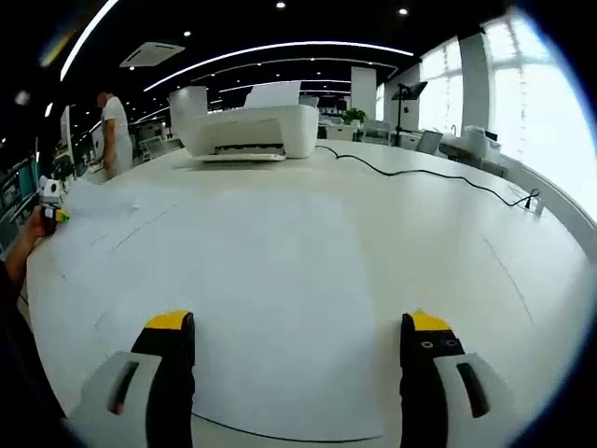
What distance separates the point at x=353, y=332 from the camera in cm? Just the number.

10.6

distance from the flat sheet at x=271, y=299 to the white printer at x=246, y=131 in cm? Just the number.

49.2

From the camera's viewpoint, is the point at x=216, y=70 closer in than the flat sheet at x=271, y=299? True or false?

False.

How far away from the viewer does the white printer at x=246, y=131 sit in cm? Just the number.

48.7

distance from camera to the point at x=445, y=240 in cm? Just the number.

18.6

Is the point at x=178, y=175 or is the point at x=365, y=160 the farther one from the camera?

point at x=365, y=160

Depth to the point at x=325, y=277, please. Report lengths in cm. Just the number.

14.9

